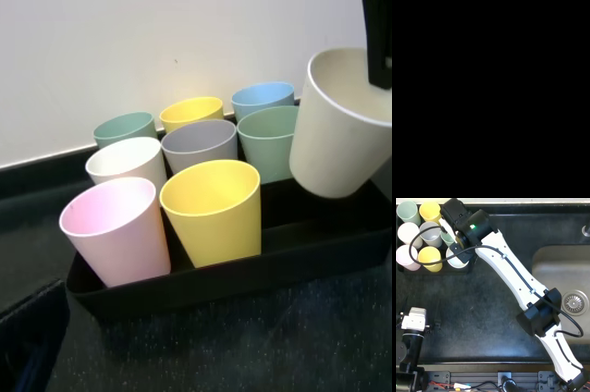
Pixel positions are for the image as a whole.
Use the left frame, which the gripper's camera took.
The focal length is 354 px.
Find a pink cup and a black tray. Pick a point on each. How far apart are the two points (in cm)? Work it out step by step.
Pink cup: pixel (117, 230), depth ≈ 24.6 cm
Black tray: pixel (311, 256), depth ≈ 26.5 cm
Gap across the image ≈ 14.2 cm
Depth gap = 26.5 − 24.6 = 1.9 cm
Straight-line distance = √(gap across the image² + depth gap²) = √(14.2² + 1.9²) = 14.3 cm
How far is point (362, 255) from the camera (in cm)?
27.0
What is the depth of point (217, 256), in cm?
26.7
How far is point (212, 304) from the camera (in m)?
0.288
